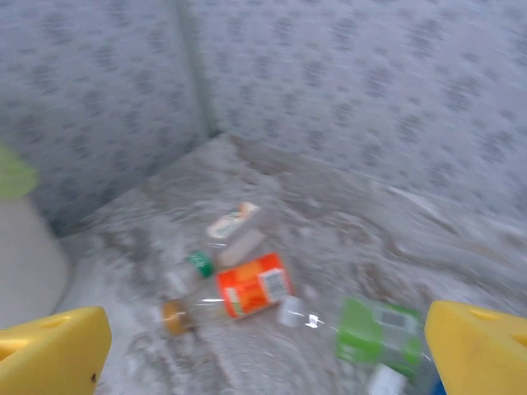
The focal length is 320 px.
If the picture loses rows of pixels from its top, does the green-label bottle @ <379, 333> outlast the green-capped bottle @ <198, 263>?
yes
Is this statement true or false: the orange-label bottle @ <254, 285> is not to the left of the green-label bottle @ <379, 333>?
false
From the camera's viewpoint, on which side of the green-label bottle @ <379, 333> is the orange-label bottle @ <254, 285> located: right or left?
left
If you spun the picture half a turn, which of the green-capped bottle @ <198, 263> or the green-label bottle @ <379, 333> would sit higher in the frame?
the green-label bottle
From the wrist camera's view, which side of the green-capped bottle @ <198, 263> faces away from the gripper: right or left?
left
